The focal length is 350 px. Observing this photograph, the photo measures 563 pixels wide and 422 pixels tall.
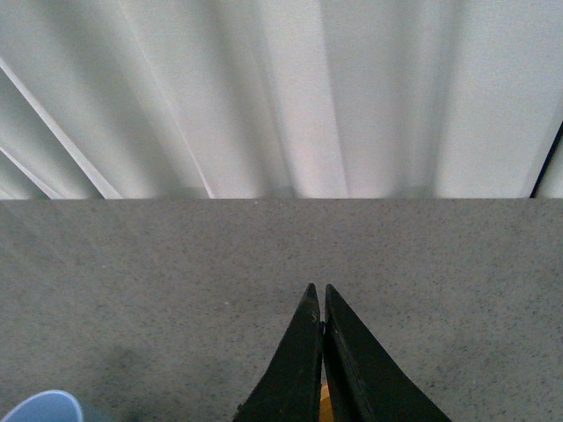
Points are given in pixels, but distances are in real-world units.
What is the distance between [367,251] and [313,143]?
5.96 inches

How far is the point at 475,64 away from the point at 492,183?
168 mm

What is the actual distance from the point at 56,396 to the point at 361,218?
377 mm

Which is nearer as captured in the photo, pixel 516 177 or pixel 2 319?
pixel 516 177

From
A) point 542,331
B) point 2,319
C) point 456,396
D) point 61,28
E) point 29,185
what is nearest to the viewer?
point 456,396

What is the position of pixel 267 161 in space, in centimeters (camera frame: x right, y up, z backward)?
(-2.2, 8.2, -52.7)

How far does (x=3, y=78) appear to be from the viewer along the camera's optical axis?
45.7cm

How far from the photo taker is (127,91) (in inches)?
18.92

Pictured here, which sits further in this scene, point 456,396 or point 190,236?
point 190,236

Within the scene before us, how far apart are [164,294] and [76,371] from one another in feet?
0.417

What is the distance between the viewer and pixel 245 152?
0.493 metres

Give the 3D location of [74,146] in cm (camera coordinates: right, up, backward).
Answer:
(-30.8, 10.2, -51.3)

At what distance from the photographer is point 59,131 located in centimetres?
49.0

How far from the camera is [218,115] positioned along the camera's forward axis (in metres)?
0.441

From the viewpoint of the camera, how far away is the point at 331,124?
0.407m

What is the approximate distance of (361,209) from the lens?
1.597 ft

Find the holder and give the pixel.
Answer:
(323,406)

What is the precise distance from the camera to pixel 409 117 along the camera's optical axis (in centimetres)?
42.2
